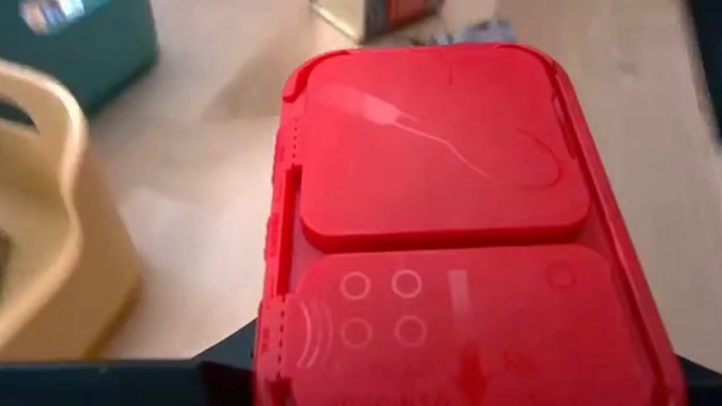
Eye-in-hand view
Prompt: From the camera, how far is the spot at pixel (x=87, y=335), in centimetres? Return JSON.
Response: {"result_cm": 14.1}

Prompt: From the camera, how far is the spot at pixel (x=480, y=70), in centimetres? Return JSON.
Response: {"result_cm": 7.6}

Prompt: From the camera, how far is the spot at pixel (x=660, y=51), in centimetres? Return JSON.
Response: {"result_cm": 31.1}

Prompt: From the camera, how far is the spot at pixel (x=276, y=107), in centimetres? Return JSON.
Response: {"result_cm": 25.7}

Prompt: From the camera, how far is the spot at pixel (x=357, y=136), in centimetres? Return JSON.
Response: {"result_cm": 7.0}

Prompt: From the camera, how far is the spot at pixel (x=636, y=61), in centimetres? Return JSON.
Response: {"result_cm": 30.2}

